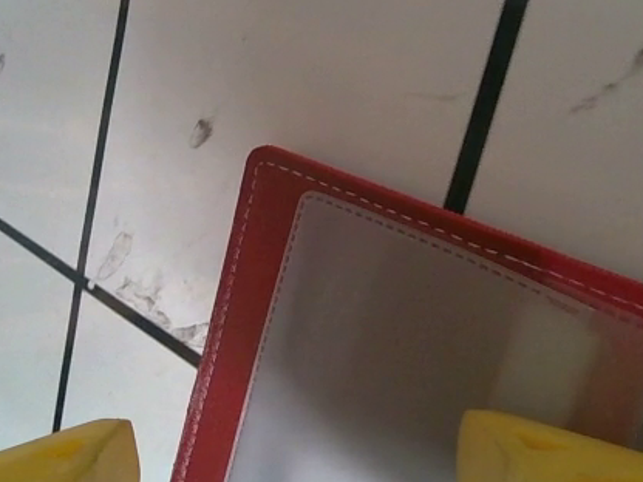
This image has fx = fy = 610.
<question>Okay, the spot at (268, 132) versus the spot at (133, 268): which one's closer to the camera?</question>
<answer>spot at (268, 132)</answer>
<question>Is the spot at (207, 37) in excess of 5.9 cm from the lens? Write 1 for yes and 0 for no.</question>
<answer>1</answer>
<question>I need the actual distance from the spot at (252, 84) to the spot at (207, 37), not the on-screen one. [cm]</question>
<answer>1.8</answer>
